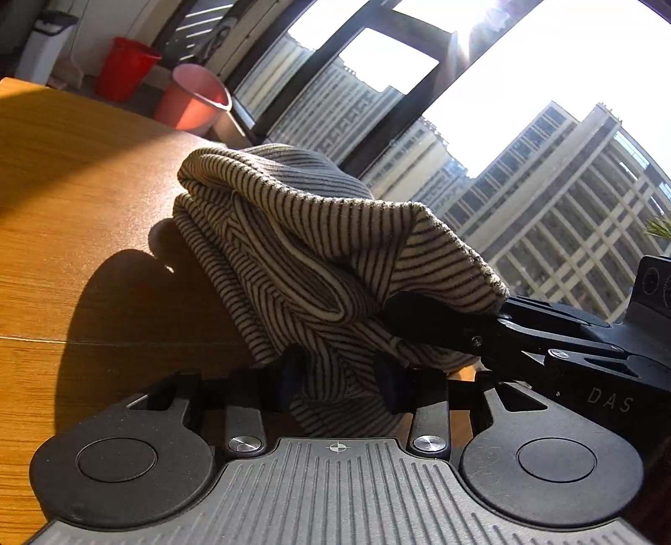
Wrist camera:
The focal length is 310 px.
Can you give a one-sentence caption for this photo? A robot gripper reaches toward a striped cloth on a sunlit wooden table beside a window overlooking tall buildings.
What's the distance from my viewpoint to the surface at 411,133? (Unit: cm) Roughly is fine. Format: JSON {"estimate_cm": 116}
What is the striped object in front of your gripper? A crumpled striped cloth.
Is it the surface at 430,66 or the surface at 537,285 that's closer to the camera? Format: JSON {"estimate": "surface at 537,285"}
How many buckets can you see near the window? There are two buckets near the window.
Report the depth value at the wooden table @ 84,210. (Unit: cm) Roughly is fine. Format: JSON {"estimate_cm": 14}
